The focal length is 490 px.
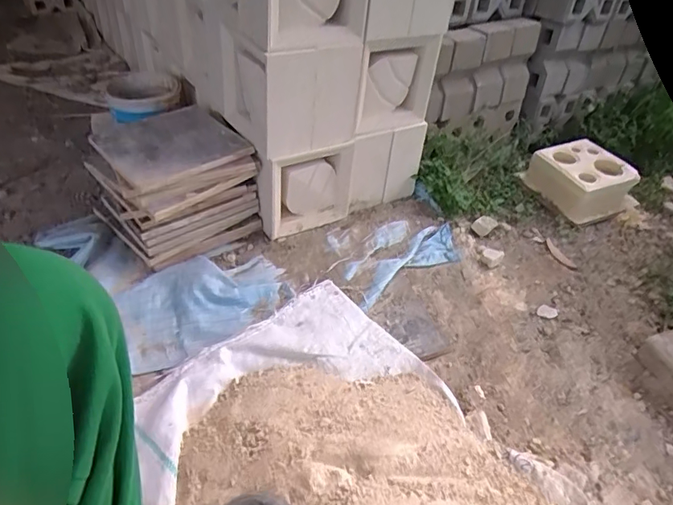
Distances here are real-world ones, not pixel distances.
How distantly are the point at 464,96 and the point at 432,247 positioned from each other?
0.44 m

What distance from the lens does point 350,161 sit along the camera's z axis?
1102 mm

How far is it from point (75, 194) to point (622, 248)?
1.29 metres

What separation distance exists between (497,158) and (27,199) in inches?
47.79

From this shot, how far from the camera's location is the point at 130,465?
1.208ft

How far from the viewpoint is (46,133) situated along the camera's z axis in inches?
48.21

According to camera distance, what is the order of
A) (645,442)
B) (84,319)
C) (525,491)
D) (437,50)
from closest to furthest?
(84,319) < (525,491) < (645,442) < (437,50)

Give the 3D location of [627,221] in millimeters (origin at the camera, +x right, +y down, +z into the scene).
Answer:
(762, -81, 1292)

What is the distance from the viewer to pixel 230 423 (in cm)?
73.1

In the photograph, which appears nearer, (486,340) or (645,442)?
(645,442)

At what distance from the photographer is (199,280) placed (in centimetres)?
91.4

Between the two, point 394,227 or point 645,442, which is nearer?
point 645,442

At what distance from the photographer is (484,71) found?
1293mm

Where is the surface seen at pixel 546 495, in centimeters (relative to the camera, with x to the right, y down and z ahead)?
(28.8, 33.3, 67.7)

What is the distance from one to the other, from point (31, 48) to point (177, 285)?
1.10 metres

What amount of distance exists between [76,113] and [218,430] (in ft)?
3.55

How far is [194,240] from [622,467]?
2.706 ft

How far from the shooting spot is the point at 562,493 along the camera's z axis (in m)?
0.68

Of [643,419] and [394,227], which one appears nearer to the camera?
[643,419]

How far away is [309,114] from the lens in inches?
41.66

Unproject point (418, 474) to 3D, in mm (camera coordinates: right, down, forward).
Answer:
(109, 293, 654)

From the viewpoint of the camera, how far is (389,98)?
1.11 m

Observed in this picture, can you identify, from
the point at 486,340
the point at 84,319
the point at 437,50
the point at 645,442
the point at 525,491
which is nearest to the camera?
the point at 84,319
